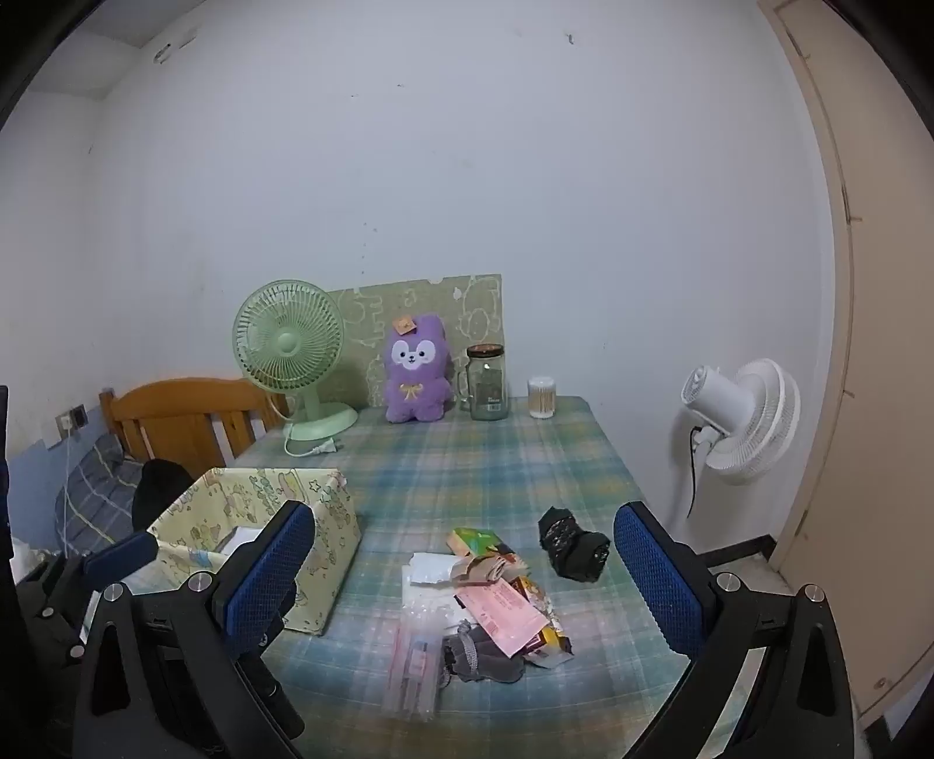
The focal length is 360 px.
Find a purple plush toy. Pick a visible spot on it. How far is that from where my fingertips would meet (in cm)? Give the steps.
Where the fingertips would meet: pixel (467, 500), depth ≈ 12.9 cm
Purple plush toy: pixel (416, 391), depth ≈ 71.5 cm
Ahead = object depth - fingertip depth = 71.5 - 12.9 = 58.6 cm
Right of the fingertips ≈ -9.6 cm
Down from the fingertips ≈ -5.7 cm
Straight-line distance = sqrt(ahead^2 + right^2 + down^2) = sqrt(58.6^2 + (-9.6)^2 + (-5.7)^2) = 59.7 cm
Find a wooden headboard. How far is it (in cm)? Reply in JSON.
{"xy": [173, 412], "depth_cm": 87.1}
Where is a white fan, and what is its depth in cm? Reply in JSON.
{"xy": [750, 412], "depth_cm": 57.6}
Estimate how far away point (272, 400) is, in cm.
82.3
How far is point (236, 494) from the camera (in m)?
0.383
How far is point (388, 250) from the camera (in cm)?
72.8
